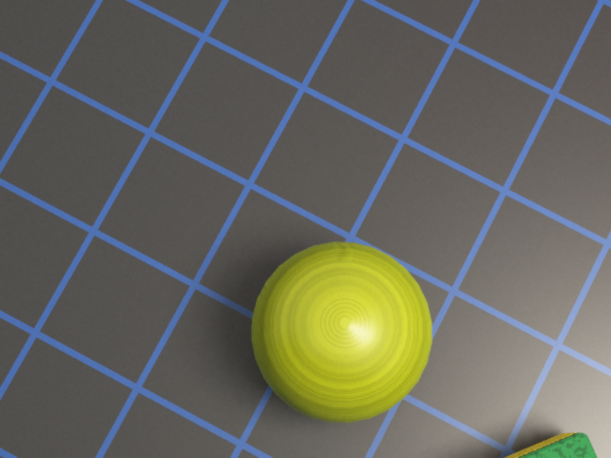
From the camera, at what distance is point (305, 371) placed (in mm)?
435

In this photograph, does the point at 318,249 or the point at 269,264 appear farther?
the point at 269,264

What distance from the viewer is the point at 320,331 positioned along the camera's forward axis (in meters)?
0.431

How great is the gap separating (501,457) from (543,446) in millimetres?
28

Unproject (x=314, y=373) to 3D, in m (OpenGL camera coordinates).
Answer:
(0.003, -0.054, -0.434)

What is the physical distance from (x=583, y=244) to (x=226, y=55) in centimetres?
17.8

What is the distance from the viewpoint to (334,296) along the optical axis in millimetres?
433

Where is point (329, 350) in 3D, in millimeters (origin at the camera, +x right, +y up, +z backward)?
(9, -45, -430)

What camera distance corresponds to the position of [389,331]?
0.434 metres

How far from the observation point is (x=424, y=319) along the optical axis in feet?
1.474

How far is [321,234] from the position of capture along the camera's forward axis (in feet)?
1.669

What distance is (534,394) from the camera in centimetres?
49.7

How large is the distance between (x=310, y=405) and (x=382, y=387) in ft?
0.094

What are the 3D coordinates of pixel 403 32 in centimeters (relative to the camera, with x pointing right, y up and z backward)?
(4.4, 8.8, -52.5)

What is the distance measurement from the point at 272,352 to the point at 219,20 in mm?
165

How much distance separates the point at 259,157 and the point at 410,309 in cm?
11.2

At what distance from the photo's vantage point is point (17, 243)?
0.507 m

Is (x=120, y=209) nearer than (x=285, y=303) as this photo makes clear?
No

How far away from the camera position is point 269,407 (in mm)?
495

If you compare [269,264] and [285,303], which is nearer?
[285,303]
